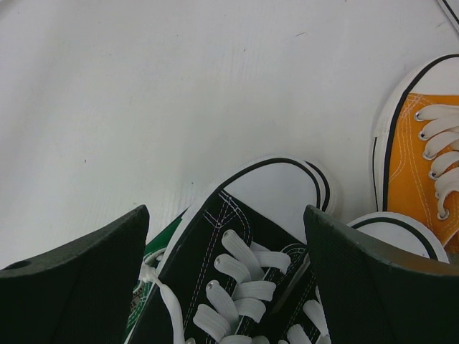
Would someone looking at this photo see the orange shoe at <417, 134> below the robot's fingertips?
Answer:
No.
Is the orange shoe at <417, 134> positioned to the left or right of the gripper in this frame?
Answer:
Right.
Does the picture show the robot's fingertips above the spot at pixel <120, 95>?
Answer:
No.
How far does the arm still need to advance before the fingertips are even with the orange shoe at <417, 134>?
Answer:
88 millimetres.
